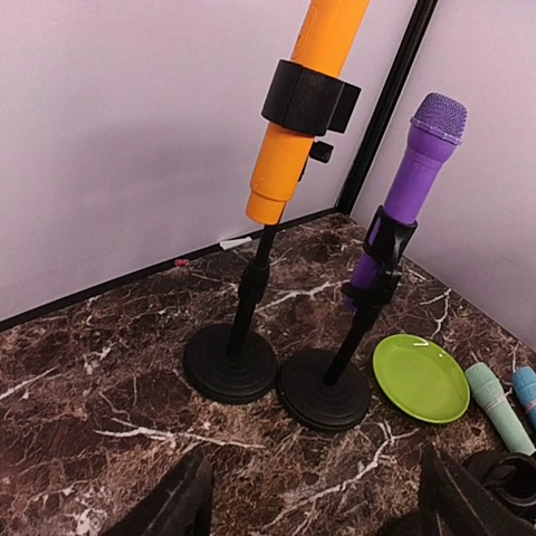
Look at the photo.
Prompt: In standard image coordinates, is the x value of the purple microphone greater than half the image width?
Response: Yes.

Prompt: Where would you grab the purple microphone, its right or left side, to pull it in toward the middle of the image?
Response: Left.

